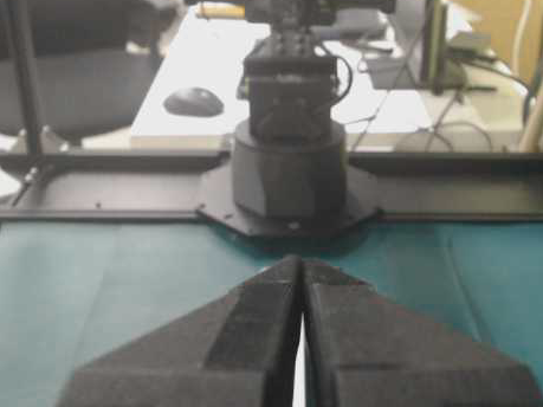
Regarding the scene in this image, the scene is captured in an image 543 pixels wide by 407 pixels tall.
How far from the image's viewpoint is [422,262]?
67.5cm

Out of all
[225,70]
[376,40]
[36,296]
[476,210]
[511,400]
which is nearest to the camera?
[511,400]

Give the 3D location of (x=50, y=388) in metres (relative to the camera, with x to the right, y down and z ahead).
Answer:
(-0.151, 0.126, 0.525)

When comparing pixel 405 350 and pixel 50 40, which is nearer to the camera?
pixel 405 350

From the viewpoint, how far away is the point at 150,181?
84.1 cm

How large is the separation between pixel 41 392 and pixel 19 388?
0.054 ft

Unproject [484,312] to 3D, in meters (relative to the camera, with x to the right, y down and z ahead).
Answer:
(0.170, 0.087, 0.605)

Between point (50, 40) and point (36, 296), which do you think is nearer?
point (36, 296)

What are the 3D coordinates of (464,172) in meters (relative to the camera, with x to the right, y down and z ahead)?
(0.218, -0.036, 0.866)

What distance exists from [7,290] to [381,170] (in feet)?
1.407

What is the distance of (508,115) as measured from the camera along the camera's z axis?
1273 millimetres

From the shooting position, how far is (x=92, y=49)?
1.959 m

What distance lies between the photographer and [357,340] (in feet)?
0.330

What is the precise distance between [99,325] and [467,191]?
0.429 meters

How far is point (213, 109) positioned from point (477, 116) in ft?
1.451

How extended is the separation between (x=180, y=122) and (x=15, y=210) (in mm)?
383

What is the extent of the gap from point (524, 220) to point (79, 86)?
4.073 ft

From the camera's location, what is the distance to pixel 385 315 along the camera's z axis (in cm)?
11.0

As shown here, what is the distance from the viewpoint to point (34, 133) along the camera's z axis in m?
0.850

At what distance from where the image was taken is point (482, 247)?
2.289 feet

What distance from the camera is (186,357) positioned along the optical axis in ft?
0.312

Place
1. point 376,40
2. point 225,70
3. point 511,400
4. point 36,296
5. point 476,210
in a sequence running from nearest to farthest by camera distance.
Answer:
point 511,400 → point 36,296 → point 476,210 → point 225,70 → point 376,40
